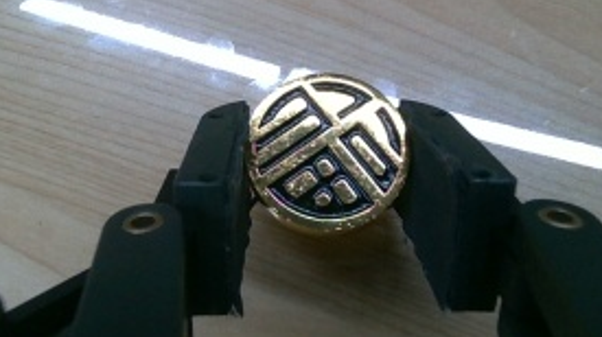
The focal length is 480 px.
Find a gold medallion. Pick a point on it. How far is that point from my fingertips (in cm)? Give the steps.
Where the fingertips would meet: at (321, 132), depth ≈ 11.2 cm
Gold medallion: at (327, 143), depth ≈ 8.8 cm
Forward = object depth - fingertip depth = 8.8 - 11.2 = -2.4 cm
Right of the fingertips ≈ -0.1 cm
Down from the fingertips ≈ 0.1 cm
Straight-line distance = √(forward² + right² + down²) = √((-2.4)² + (-0.1)² + 0.1²) = 2.4 cm
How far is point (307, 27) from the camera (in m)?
0.138
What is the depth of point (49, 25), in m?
0.140
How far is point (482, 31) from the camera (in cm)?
13.7
